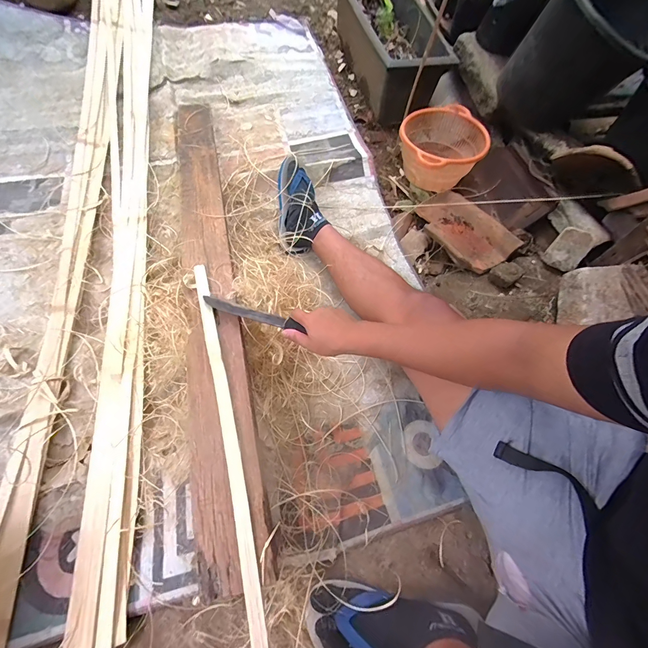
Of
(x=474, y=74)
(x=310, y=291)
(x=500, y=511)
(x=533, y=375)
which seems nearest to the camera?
(x=533, y=375)

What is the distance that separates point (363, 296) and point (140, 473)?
1.807 ft

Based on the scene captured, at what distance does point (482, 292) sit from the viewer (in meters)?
0.823

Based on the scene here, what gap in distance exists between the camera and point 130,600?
522 mm

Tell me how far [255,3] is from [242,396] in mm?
1591

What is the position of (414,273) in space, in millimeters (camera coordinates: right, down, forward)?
(235, -133, 859)

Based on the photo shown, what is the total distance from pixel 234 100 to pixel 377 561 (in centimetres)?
136.2

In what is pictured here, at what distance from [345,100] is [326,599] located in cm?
137.1

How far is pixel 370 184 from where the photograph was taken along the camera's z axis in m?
1.010

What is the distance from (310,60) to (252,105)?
0.309 m

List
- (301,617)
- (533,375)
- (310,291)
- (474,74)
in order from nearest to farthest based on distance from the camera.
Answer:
(533,375)
(301,617)
(310,291)
(474,74)

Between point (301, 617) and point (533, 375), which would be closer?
point (533, 375)

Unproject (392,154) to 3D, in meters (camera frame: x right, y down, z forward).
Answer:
(0.224, -0.557, 1.080)

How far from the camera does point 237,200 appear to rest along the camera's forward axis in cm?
92.3

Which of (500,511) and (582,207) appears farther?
(582,207)

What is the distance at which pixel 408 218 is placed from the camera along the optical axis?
961 millimetres

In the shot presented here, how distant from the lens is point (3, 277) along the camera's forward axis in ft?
2.650

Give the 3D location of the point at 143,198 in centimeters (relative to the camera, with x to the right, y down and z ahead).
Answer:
(-50.8, -35.2, 92.8)

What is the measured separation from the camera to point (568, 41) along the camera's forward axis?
28.96 inches

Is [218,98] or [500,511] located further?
[218,98]

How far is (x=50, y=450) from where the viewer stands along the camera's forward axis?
25.04 inches

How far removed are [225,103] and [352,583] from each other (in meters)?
1.361

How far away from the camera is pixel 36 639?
1.594ft
